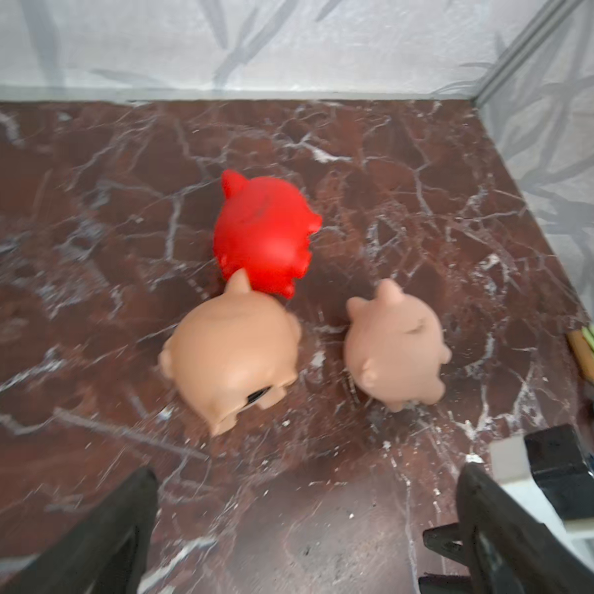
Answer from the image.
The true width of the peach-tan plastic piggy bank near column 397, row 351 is 109 millimeters.
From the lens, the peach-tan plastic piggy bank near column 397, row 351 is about 335 millimeters away.
